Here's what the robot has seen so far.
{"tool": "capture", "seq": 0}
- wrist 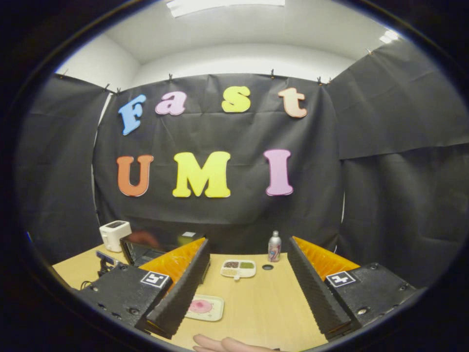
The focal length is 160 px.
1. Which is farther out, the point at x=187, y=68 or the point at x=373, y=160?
the point at x=187, y=68
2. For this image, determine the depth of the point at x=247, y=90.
about 96.1 centimetres
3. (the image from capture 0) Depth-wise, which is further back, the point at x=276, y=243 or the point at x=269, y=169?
the point at x=269, y=169
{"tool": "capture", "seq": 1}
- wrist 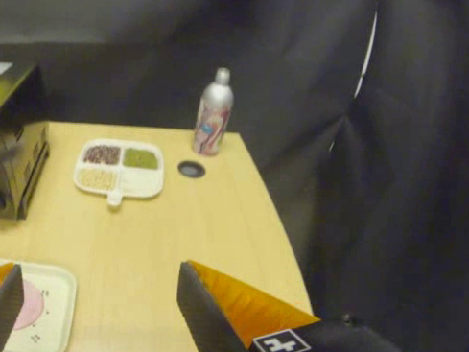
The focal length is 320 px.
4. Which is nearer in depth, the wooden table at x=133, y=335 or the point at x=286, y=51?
the wooden table at x=133, y=335
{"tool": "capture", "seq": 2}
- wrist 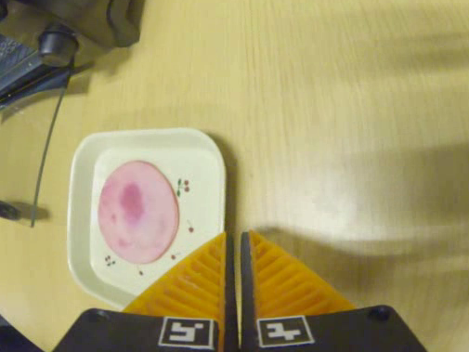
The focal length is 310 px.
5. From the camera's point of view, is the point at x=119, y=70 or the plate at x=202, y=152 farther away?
the point at x=119, y=70
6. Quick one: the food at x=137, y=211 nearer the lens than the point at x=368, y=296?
nope
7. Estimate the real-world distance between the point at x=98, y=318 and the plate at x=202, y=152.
about 13.5 centimetres
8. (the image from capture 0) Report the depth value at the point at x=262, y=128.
about 93.1 centimetres
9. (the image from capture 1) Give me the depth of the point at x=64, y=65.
about 58.9 centimetres
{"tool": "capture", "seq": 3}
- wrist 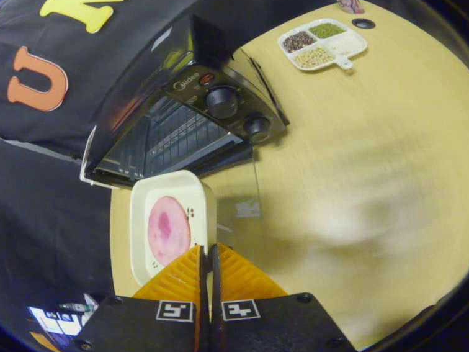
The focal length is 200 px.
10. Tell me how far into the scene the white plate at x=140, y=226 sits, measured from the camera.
about 20.5 centimetres
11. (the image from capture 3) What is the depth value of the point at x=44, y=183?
about 65.6 centimetres
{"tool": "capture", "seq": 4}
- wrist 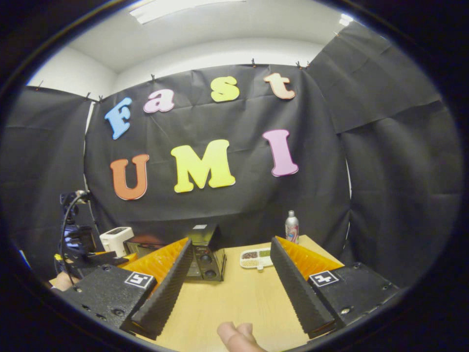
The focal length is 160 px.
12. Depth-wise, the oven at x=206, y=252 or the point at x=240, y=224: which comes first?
the oven at x=206, y=252
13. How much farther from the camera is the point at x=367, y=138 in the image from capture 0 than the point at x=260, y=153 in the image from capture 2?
45.0 centimetres
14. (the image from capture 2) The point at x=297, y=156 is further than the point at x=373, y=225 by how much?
about 2.3 centimetres
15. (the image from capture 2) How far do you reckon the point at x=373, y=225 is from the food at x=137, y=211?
about 15.4 centimetres
